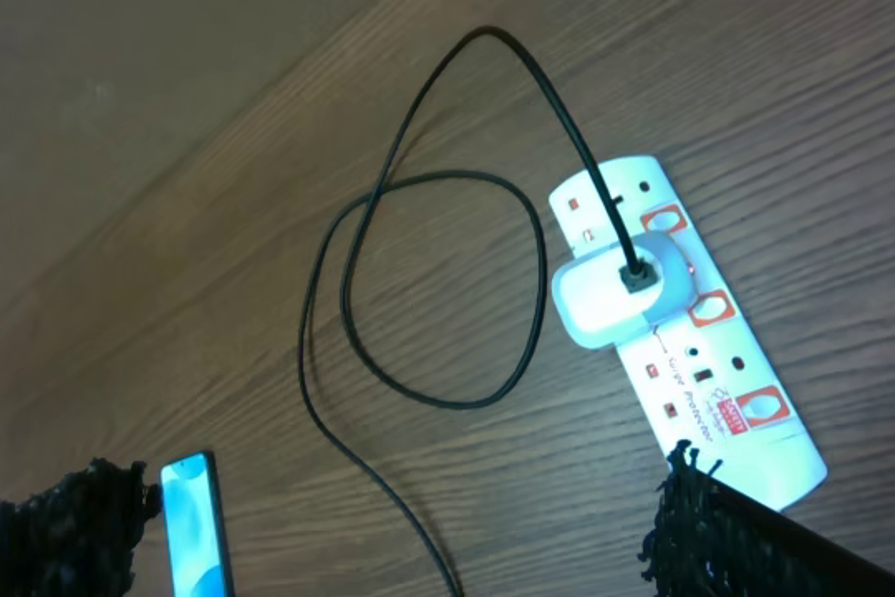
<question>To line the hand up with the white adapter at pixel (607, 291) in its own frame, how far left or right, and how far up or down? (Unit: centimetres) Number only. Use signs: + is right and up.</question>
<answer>[10.5, -4.3]</answer>
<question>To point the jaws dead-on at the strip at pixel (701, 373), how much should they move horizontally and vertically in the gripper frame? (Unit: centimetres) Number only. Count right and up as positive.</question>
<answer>[15.5, -8.3]</answer>
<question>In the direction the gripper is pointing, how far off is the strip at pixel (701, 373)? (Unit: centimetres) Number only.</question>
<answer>16.8</answer>
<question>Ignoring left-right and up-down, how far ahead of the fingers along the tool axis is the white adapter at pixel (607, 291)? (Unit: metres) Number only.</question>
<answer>0.186</answer>
